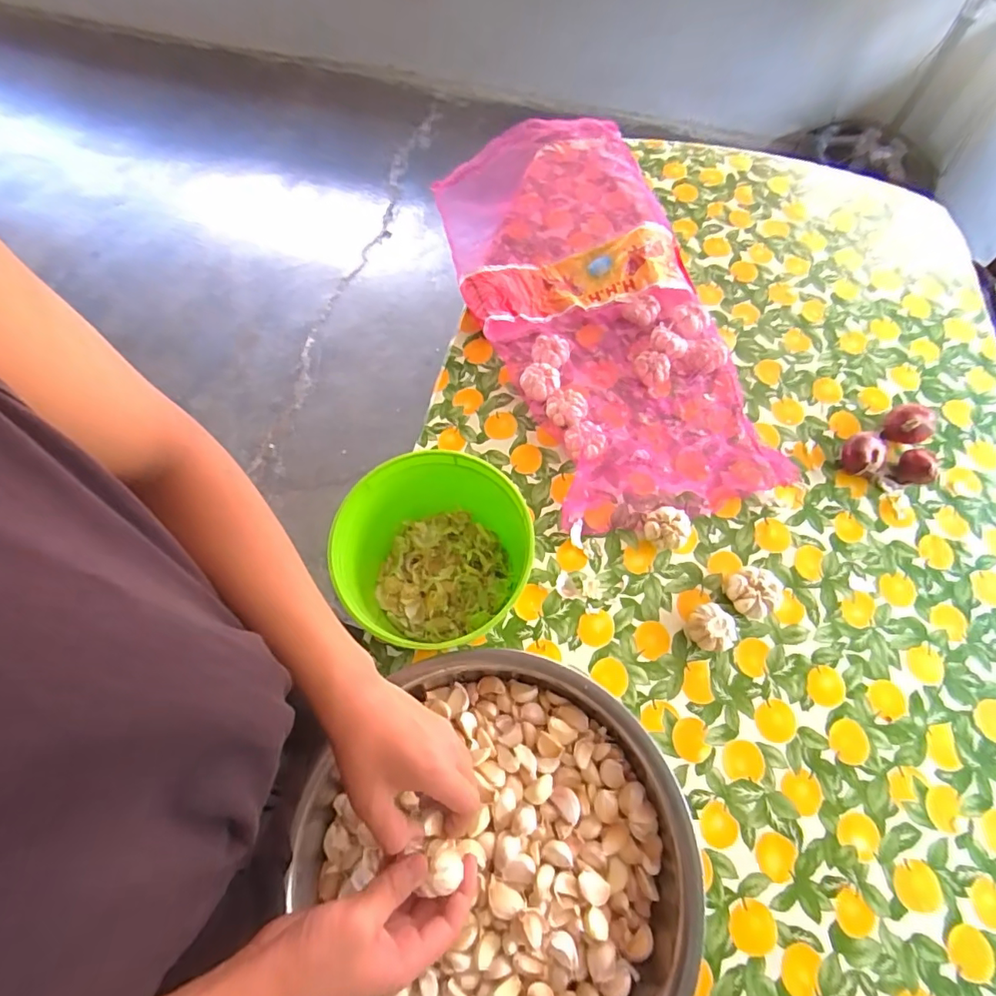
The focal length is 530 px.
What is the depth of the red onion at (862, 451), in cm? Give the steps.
Endpoints: (839, 454), (886, 454)
Real size ~ 6.8 cm
Apparent size = 886 - 839 = 47 px
Distance = focal length * real size / apparent size = 530 * 6.8 / 47 = 76.7 cm
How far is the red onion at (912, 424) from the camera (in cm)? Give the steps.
Endpoints: (882, 425), (936, 425)
Real size ~ 8.0 cm
Apparent size = 936 - 882 = 54 px
Distance = focal length * real size / apparent size = 530 * 8.0 / 54 = 78.5 cm
